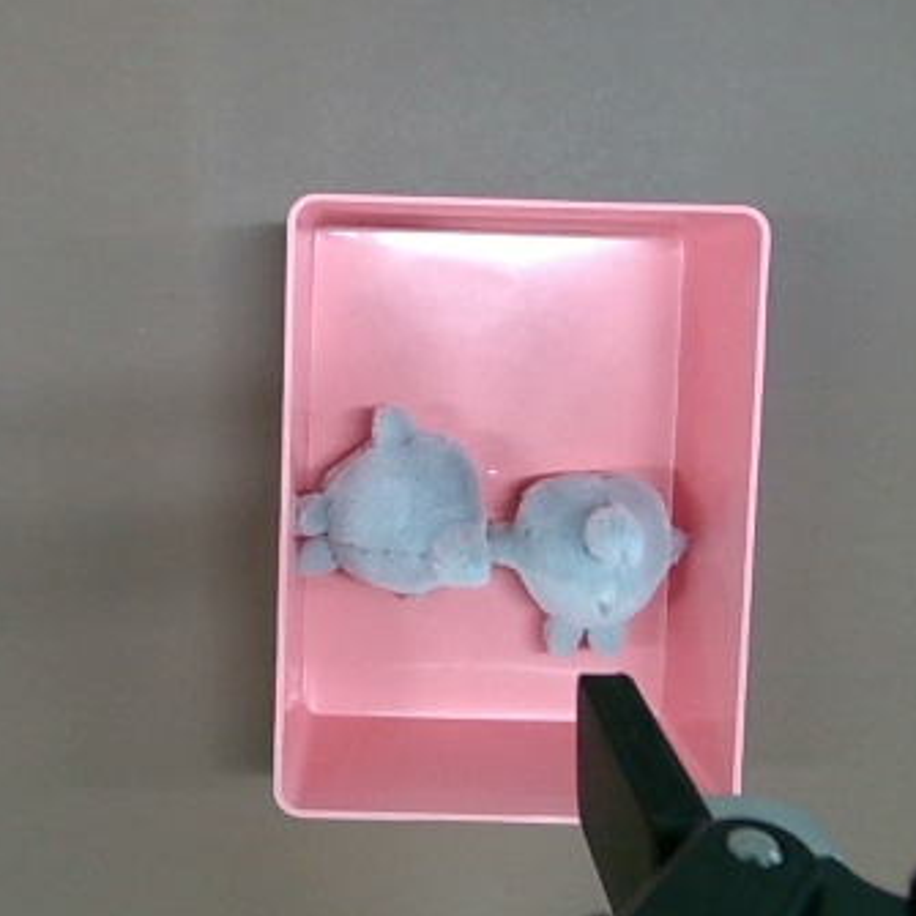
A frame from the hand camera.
Suppose you drive the end effector forward by 10 inches. Would you still come up short of the grey plush toy at pixel (397, 518)?
yes
You're trying to reach the grey plush toy at pixel (397, 518). Move left or right?
right
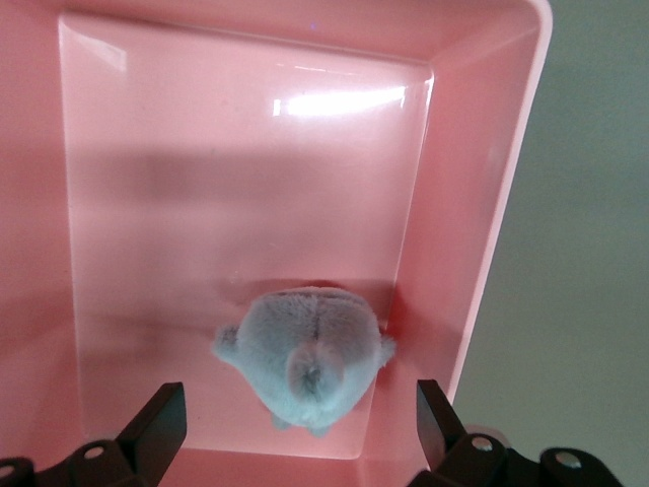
Suppose you drive the end effector forward by 2 inches. Would you still come up short of the grey plush toy at pixel (309, 349)?
no
You're trying to reach the container at pixel (206, 156). Move left or right?
left
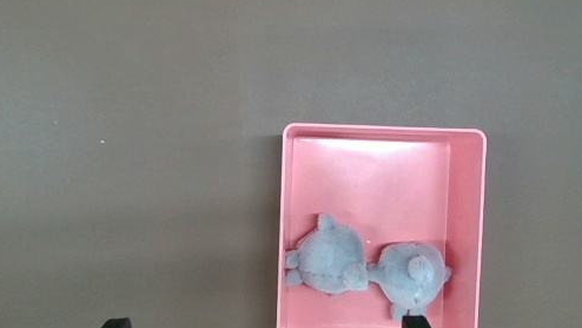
Suppose you drive the end effector forward by 20 inches. Would you still come up short of the grey plush toy at pixel (326, 262)?
no
You're trying to reach the grey plush toy at pixel (326, 262). Move left or right?
right
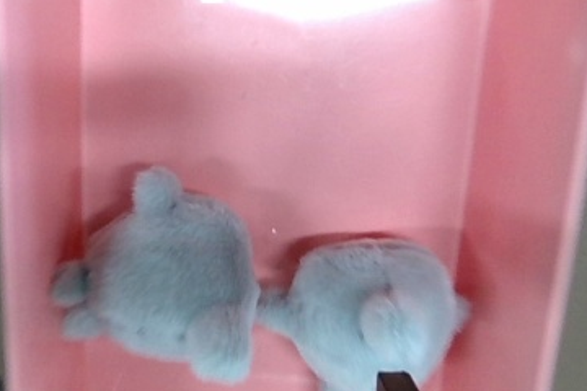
Suppose you drive the end effector forward by 7 inches. Would you still come up short of the grey plush toy at pixel (165, 284)?
no
You're trying to reach the container at pixel (346, 80). Move left or right?
right
